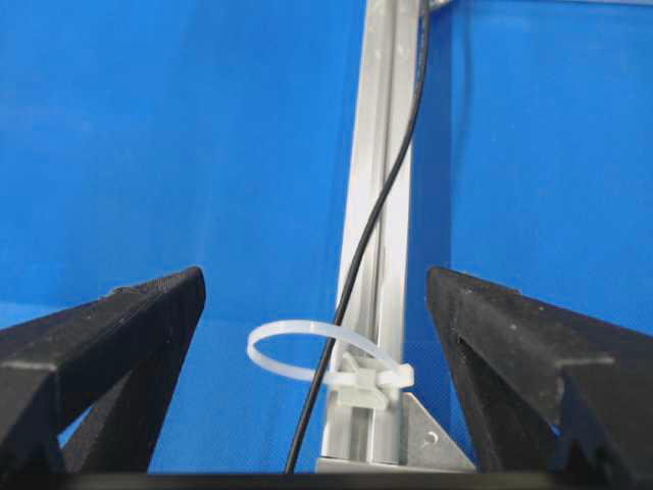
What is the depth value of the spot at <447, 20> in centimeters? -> 40.3 cm
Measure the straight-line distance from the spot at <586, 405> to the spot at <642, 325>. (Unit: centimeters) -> 25.6 cm
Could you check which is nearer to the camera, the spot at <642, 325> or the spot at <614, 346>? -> the spot at <614, 346>
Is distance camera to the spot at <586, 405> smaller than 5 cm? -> no
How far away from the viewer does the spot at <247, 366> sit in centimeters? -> 29.9 cm
